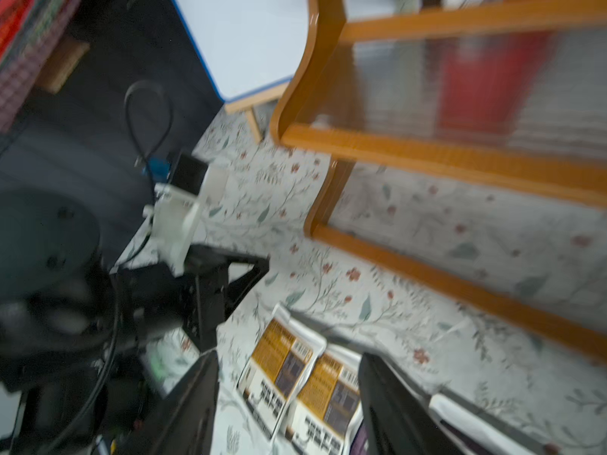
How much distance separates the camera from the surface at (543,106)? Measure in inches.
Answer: It's 6.3in away.
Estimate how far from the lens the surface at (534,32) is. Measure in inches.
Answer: It's about 7.3in away.
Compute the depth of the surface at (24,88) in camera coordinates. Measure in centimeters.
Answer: 28.6cm or so.
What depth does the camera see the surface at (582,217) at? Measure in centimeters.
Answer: It's about 26.4cm away.
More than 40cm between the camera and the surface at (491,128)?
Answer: No
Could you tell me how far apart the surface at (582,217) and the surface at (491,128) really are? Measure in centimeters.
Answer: Approximately 19.1cm.
